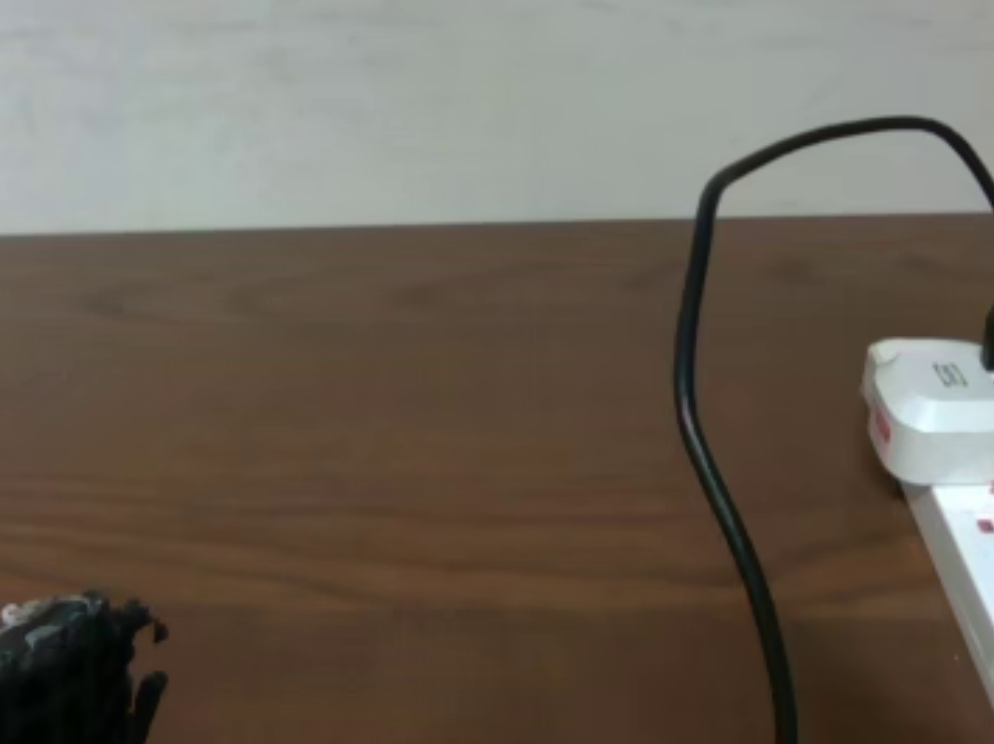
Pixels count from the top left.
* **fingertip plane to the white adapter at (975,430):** 21 cm
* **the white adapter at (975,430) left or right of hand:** Right
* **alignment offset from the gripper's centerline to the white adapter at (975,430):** 15 cm right and 9 cm down
